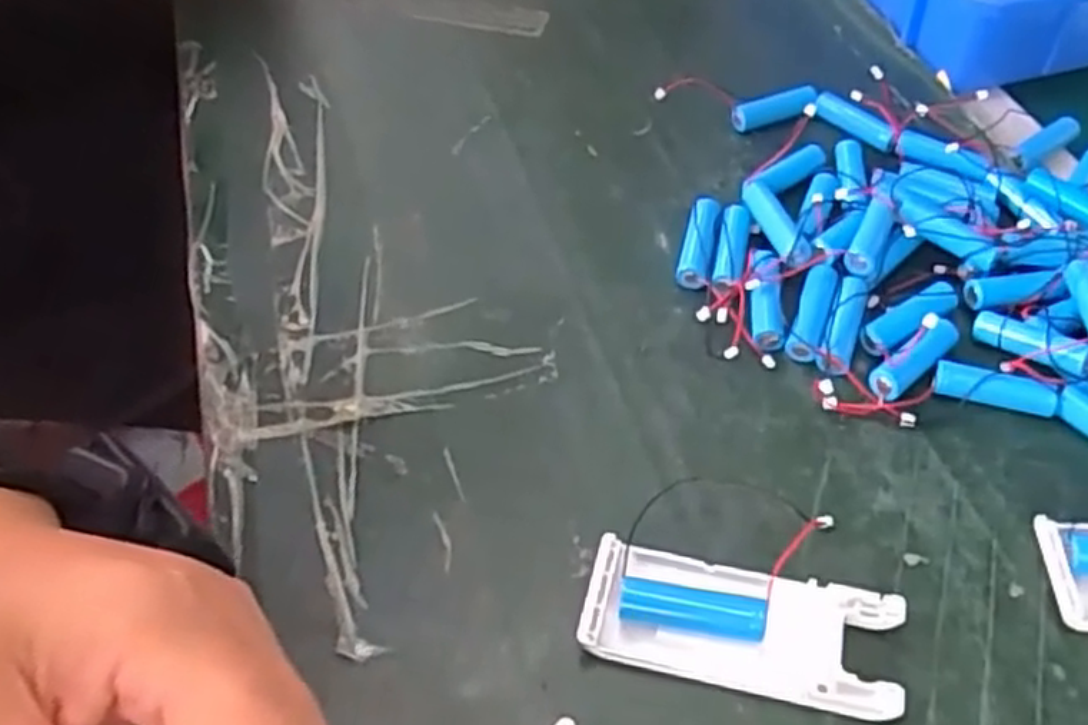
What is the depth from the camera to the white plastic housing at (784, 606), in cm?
32.0
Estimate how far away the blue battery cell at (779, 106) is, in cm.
51.7
